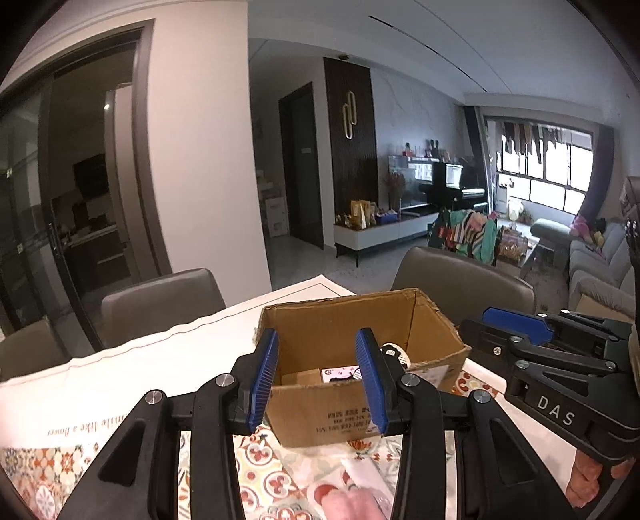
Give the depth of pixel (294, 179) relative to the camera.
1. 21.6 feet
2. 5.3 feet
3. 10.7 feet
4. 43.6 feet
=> 3. 10.7 feet
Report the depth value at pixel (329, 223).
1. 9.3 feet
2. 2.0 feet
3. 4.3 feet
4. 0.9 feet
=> 1. 9.3 feet
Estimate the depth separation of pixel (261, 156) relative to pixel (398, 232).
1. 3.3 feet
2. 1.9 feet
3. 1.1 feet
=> 1. 3.3 feet
